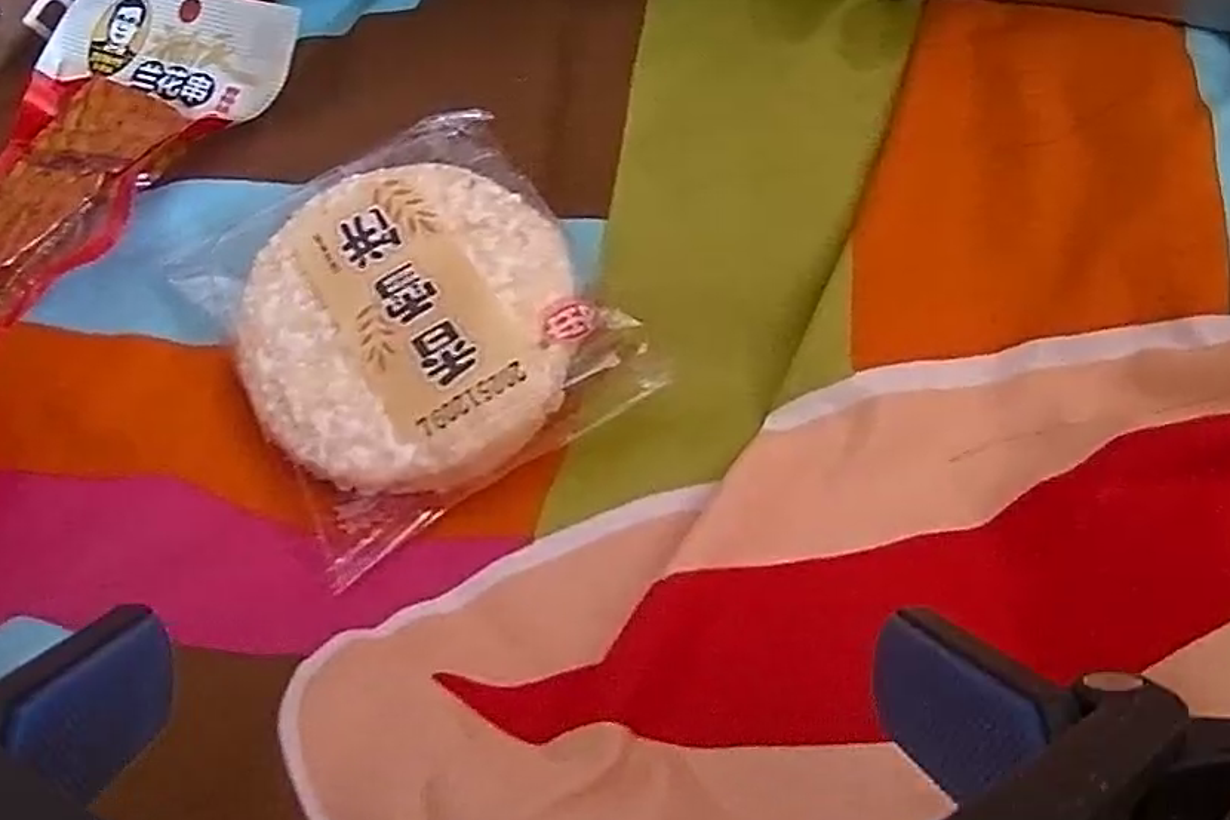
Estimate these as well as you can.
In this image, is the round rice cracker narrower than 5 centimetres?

No

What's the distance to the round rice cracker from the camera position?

22.3 centimetres

